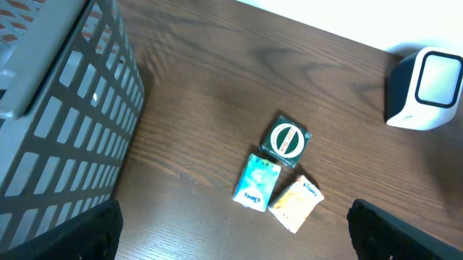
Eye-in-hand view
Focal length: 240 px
> Along the gripper's axis, how far is the mint packet near (261, 172) ahead of the jaws?
around 22.0 centimetres
> Along the gripper's axis, how far is the white barcode scanner near (425, 79) ahead of the jaws?
around 29.9 centimetres
> Along the gripper's axis, how far is the basket near (73, 90) ahead of the jaws?
around 9.0 centimetres
> If the end effector should aim straight at the basket near (73, 90), what in-plane move is needed?
left 11.3 centimetres, then up 2.5 centimetres
